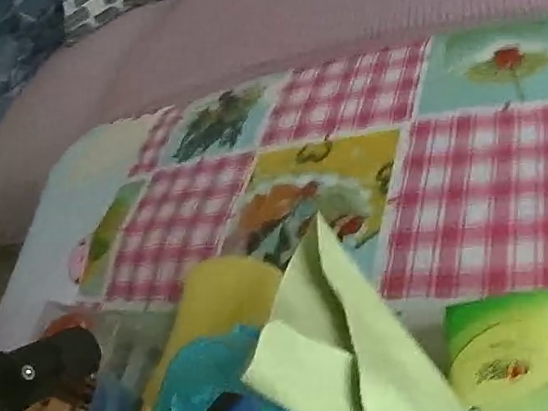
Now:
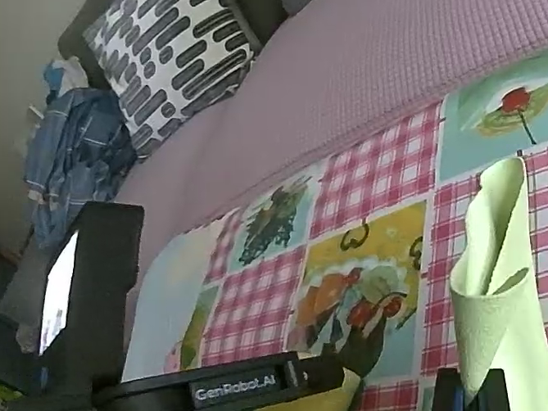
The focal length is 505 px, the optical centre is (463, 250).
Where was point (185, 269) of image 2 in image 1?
[107, 159]
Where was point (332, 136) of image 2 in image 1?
[299, 51]
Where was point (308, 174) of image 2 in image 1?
[265, 83]
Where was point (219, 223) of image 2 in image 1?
[154, 116]
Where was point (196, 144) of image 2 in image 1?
[133, 36]
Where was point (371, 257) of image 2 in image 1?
[331, 174]
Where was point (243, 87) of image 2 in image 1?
out of view
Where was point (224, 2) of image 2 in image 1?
out of view
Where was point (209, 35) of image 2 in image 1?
out of view
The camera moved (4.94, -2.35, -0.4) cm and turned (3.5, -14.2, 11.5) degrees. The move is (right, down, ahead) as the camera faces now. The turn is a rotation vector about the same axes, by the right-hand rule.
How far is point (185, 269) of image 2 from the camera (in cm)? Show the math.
Match in image 1: (107, 159)
Lens distortion: too large to triangulate
Depth by eye ≈ 51.2 cm
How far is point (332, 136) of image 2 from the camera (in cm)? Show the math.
Match in image 1: (299, 51)
Lens distortion: too large to triangulate
Depth by eye ≈ 48.3 cm
